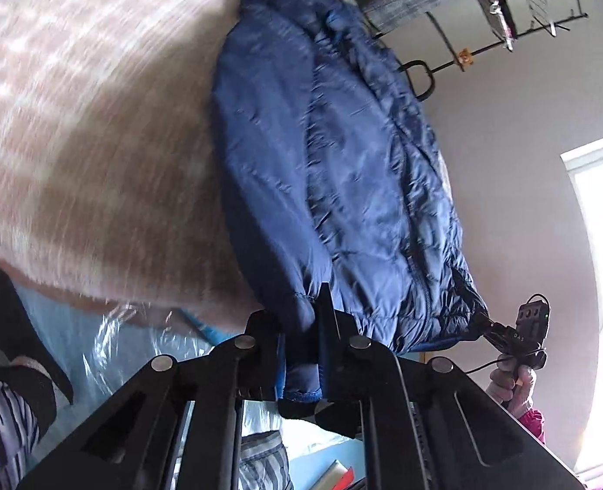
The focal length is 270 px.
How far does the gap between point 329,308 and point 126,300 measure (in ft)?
0.408

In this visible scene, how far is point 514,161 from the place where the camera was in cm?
114.7

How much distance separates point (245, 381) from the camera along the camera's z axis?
0.225ft

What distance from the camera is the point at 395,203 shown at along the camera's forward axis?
0.332m

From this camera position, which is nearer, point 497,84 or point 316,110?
point 316,110

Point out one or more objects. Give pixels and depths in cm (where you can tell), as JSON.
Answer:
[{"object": "navy quilted puffer jacket", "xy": [334, 156], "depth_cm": 25.7}, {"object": "clothes rack", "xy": [447, 38]}]

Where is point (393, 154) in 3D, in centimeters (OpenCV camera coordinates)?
(13.6, -13.1, 36.3)

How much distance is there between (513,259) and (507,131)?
2.490 ft

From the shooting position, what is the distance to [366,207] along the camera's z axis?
0.280 metres

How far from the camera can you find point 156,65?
15.5 centimetres

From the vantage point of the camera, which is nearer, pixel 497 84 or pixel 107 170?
pixel 107 170

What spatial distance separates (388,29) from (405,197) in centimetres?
93.1

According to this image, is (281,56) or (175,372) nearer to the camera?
(175,372)

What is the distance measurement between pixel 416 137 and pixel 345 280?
1.277ft

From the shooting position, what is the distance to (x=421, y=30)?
1156mm

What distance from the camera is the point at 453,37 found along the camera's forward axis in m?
1.027

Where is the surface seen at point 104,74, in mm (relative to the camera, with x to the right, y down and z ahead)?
(-143, -119, 124)

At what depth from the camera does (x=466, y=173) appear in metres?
1.364
